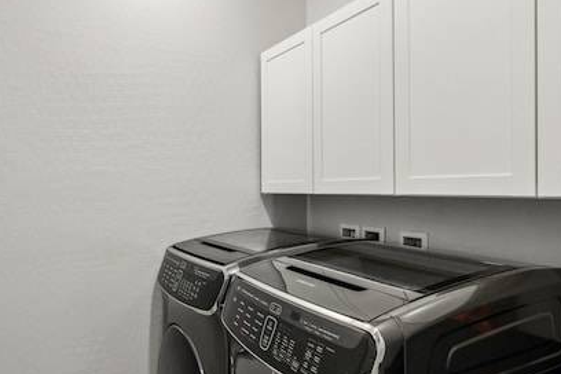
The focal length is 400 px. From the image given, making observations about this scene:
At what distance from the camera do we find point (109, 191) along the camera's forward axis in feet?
5.68

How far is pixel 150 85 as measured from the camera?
1.84 metres

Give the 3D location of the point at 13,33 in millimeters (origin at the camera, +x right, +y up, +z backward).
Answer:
(-1055, 603, -1526)

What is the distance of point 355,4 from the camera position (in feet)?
5.02

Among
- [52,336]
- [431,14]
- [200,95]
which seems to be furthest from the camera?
[200,95]

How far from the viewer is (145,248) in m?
1.83

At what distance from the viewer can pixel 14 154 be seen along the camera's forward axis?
5.00 feet

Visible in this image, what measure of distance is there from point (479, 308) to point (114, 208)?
4.76 feet

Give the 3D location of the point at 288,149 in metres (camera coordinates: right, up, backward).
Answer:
(0.03, 0.18, -1.94)

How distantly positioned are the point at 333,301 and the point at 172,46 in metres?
1.49

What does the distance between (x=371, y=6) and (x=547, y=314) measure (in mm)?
1122

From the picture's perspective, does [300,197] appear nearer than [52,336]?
No

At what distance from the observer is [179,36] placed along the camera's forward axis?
1927mm

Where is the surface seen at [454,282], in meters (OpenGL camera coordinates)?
(0.42, -0.24, -1.01)

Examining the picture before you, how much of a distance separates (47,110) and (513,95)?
1642 mm

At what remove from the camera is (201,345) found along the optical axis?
1.43m

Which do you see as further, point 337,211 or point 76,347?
point 337,211

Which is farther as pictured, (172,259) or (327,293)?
(172,259)

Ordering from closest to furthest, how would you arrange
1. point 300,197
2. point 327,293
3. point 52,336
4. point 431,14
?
point 327,293
point 431,14
point 52,336
point 300,197

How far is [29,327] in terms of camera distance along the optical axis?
1.56 m

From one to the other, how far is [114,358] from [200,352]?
57 cm

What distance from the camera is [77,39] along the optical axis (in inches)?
65.5

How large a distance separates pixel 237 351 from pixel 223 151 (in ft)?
3.68
